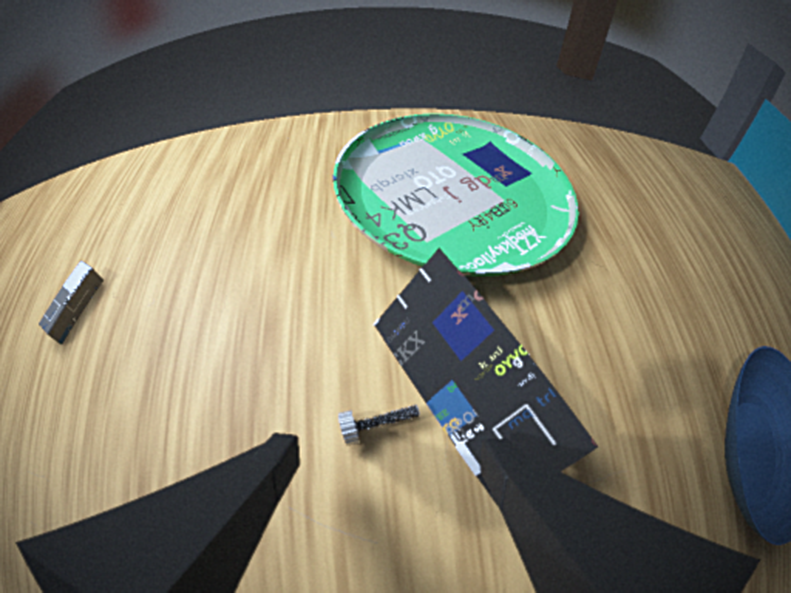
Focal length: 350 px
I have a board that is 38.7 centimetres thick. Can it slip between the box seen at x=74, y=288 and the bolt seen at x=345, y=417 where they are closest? No.
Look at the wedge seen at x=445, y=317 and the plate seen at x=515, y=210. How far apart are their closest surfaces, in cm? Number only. 0.5
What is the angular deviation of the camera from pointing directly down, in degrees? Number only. 32
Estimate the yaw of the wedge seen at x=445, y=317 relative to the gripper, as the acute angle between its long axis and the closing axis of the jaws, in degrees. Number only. 57
